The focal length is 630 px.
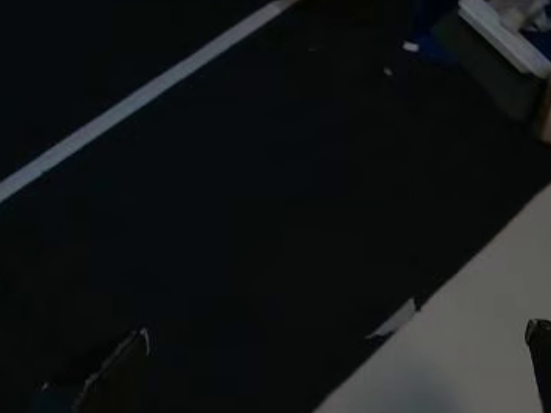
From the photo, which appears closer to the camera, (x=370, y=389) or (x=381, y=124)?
(x=370, y=389)

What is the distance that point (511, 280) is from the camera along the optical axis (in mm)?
848

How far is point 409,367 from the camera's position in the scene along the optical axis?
0.794 meters

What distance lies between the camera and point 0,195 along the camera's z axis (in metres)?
1.040

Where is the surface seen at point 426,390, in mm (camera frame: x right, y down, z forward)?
(190, 232, 773)

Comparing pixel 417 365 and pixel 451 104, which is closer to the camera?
pixel 417 365

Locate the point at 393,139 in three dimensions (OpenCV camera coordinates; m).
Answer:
(0.188, -0.103, 1.013)

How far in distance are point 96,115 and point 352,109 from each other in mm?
441

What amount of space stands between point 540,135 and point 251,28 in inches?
21.94

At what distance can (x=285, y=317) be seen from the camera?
85.2 centimetres

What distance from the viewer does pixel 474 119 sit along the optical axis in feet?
3.349

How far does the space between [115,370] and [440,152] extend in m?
0.946

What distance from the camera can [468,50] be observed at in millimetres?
1062

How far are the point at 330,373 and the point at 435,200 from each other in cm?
31.2

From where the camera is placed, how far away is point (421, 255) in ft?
2.908

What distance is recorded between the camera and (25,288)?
0.924 meters

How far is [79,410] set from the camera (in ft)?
0.253

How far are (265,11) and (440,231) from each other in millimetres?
580

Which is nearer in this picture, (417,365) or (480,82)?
(417,365)

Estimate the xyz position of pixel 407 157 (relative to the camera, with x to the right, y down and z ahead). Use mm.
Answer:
(206, -75, 990)

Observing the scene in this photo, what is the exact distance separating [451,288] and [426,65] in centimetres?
43.3
